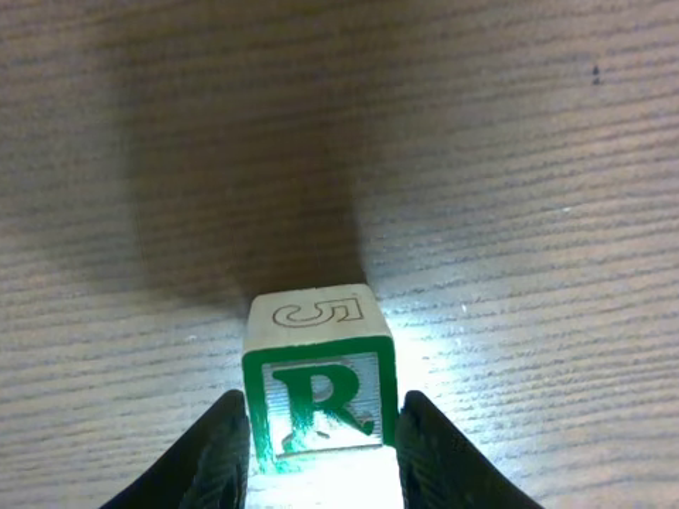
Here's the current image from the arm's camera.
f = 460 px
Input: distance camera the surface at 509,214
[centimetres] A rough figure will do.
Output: 12
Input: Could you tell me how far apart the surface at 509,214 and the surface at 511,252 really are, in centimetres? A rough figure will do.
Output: 1
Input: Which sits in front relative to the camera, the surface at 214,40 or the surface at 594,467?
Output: surface at 214,40
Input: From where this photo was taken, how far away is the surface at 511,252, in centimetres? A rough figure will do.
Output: 12
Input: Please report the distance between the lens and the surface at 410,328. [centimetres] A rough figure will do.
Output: 12
